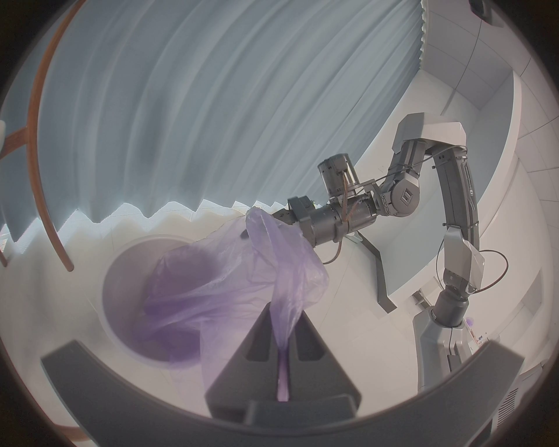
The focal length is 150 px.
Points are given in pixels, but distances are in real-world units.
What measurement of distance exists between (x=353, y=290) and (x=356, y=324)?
0.269m

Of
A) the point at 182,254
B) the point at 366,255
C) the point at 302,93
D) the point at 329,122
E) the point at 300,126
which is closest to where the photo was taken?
the point at 182,254

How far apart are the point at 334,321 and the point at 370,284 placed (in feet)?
2.297

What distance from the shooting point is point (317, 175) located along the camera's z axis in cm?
128.9

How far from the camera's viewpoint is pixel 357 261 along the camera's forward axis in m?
1.314

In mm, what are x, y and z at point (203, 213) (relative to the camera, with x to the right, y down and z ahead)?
(-389, -56, 719)

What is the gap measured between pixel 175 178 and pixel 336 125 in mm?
1081

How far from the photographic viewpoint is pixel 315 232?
0.716ft

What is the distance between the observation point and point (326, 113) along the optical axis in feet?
2.637

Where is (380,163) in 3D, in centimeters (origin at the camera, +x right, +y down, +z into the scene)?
(136.1, -81.5, 169.8)

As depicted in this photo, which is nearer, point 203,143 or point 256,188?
point 203,143

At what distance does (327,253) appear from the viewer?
44.73 inches

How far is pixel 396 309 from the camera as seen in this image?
0.990 metres

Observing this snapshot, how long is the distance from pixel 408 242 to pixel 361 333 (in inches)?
45.39

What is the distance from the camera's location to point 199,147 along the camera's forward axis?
505mm

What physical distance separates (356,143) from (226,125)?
4.665 feet

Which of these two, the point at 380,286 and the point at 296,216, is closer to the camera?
the point at 296,216

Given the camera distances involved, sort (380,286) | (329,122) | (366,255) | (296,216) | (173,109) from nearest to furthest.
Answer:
(296,216)
(173,109)
(329,122)
(380,286)
(366,255)

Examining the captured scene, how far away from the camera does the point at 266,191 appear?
3.339 feet

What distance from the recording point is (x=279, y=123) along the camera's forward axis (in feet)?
2.154

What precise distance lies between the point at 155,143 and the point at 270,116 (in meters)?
0.475

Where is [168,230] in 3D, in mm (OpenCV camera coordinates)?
(-448, 24, 522)
